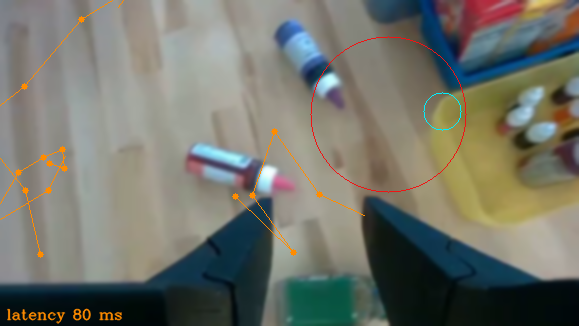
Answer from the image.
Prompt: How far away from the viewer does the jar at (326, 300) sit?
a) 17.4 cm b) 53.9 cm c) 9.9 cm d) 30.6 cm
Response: d) 30.6 cm

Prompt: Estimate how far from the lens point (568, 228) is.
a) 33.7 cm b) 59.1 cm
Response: a) 33.7 cm

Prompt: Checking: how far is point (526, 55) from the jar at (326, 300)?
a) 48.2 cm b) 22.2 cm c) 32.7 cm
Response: c) 32.7 cm

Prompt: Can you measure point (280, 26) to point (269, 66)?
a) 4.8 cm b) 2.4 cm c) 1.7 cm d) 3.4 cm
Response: a) 4.8 cm

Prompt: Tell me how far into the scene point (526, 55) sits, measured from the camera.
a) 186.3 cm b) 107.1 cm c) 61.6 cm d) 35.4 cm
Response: d) 35.4 cm

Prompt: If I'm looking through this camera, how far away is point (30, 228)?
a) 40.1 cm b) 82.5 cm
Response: a) 40.1 cm

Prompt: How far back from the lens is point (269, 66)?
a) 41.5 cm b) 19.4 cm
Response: a) 41.5 cm

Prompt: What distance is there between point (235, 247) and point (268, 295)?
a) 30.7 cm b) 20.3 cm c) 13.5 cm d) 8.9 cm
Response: a) 30.7 cm

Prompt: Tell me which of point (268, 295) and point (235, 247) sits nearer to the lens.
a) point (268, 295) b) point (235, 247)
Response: b) point (235, 247)

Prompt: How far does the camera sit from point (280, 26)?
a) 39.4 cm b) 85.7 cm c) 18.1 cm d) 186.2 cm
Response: a) 39.4 cm

